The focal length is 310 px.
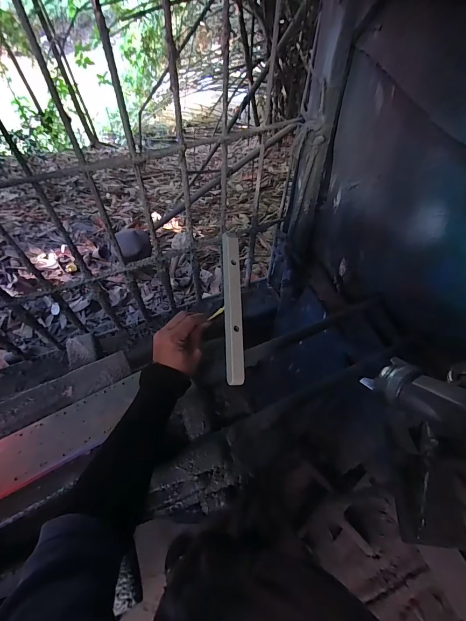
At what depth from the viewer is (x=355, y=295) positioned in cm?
89.4

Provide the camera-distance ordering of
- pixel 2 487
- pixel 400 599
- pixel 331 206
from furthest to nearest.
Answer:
1. pixel 400 599
2. pixel 331 206
3. pixel 2 487

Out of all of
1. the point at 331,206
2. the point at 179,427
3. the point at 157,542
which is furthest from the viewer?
the point at 157,542

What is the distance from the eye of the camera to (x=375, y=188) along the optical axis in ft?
2.292

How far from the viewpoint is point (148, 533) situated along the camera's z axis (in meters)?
1.234

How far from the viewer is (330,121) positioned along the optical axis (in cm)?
69.6

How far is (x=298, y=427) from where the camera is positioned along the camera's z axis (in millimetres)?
1341

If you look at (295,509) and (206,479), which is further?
(295,509)

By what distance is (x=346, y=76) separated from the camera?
640 mm

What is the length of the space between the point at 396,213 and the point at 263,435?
0.546 meters

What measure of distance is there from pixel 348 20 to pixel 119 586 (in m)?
1.001

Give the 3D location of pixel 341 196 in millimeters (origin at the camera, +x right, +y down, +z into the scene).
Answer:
(282, -296, 807)

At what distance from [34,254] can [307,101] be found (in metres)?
2.285

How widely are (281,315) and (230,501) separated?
0.794 metres

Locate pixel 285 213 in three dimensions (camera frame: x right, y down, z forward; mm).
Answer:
(179, -329, 1056)

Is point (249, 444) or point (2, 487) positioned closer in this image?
point (2, 487)

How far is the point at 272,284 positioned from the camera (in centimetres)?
133.2

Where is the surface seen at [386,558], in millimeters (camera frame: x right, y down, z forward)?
(539, 874, 1092)

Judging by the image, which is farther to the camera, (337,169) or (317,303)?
(317,303)

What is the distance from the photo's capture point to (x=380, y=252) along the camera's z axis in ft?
2.474

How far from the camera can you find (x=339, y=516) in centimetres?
117.1

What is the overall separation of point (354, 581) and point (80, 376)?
119.2 cm

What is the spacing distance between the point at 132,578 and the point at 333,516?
96.2 centimetres
